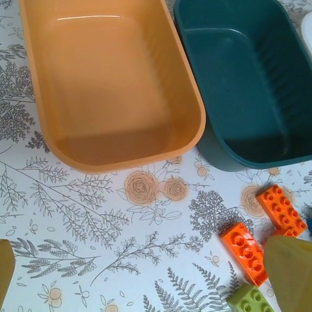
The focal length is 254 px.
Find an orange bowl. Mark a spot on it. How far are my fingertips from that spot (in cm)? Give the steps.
Where the fingertips would meet: at (139, 249), depth ≈ 9.4 cm
Orange bowl: at (113, 85), depth ≈ 32.5 cm
Forward = object depth - fingertip depth = 32.5 - 9.4 = 23.1 cm
Right of the fingertips ≈ -2.8 cm
Down from the fingertips ≈ -12.5 cm
Straight-line distance = sqrt(forward^2 + right^2 + down^2) = sqrt(23.1^2 + (-2.8)^2 + (-12.5)^2) = 26.4 cm
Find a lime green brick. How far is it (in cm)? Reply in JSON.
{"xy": [249, 301], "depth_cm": 25.9}
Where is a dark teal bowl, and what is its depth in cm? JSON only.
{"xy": [255, 85], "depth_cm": 37.1}
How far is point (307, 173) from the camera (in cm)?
34.4
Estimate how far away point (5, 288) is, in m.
0.089
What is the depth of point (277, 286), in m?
0.087
